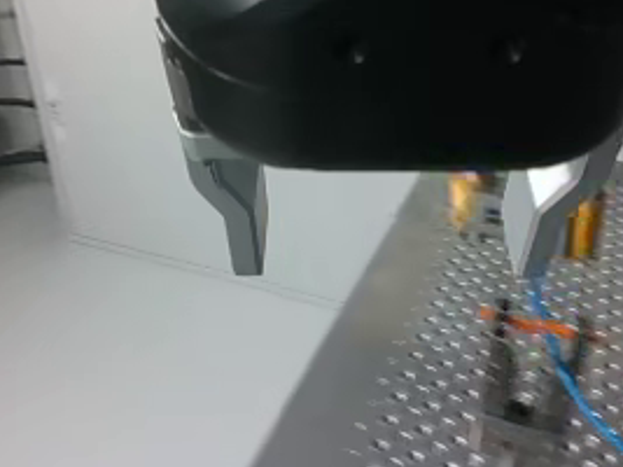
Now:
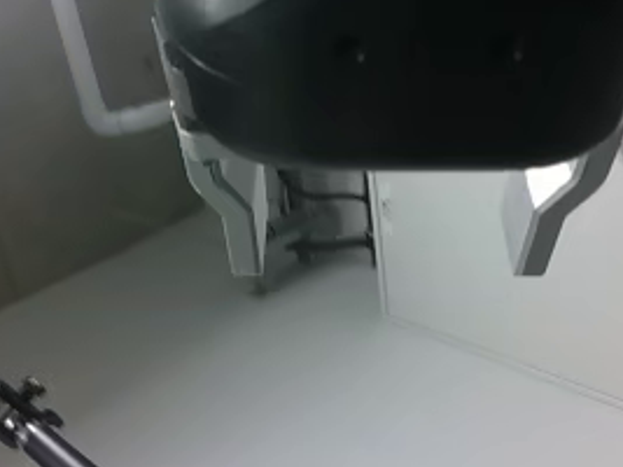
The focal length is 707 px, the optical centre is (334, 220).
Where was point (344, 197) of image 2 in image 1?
[10, 103]
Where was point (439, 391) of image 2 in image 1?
[129, 303]
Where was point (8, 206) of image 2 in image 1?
out of view
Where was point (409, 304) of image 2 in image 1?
[93, 217]
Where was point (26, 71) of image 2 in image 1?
out of view
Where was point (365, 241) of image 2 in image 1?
[40, 154]
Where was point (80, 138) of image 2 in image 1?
out of view
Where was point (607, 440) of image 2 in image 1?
[294, 327]
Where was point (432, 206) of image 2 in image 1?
[109, 106]
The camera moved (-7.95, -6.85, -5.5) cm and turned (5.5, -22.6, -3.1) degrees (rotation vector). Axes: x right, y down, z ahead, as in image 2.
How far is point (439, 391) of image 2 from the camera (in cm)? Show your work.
Same point in image 1: (129, 303)
Lens distortion: small
With the camera's turn undone = (129, 303) rotated by (-5.5, 22.6, 3.1) degrees = (407, 366)
Parallax in x = 407 − 439 = -32 px
Pixels from centre = 407 − 334 = 73 px
Depth = (focal length × move right − pixels from centre × move ahead) ÷ parallax = (707 × (-7.95) − 73 × (-5.5)) ÷ (-32) = (-5620.65 − (-401.5)) ÷ (-32) = -5219.15 ÷ (-32) = 163.1 cm
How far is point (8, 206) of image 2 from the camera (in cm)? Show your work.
Same point in image 1: out of view, so can't triangulate
Depth ≈ 228.0 cm
